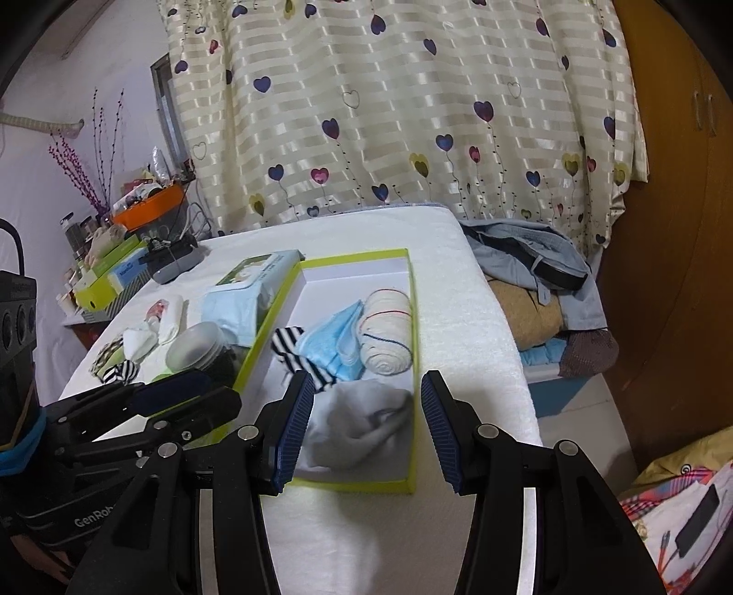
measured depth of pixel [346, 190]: 30.3 inches
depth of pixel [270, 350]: 11.1 inches
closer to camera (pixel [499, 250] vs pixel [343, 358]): pixel [343, 358]
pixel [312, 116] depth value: 25.1 inches
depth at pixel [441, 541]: 4.9 inches
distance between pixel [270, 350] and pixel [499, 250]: 22.3 inches
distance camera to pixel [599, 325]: 19.7 inches
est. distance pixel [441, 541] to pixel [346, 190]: 31.9 inches
